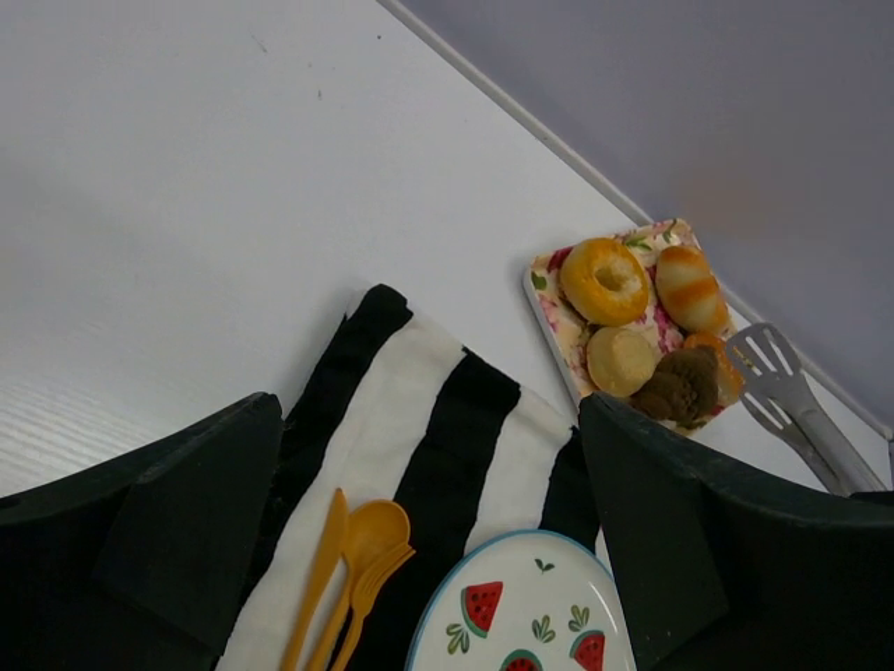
How far apart are the jaw tips and the round bun near (604, 280)?
Answer:
~400 mm
If the gripper were to line up with the floral tray near (566, 329), would it shift left or right?
Answer:
Right
gripper to the striped cloth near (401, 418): go left or go right?
Answer:
Left
How far does the TCP still need to travel forward to reach the level of the floral tray near (566, 329)?
Answer:
~237 mm
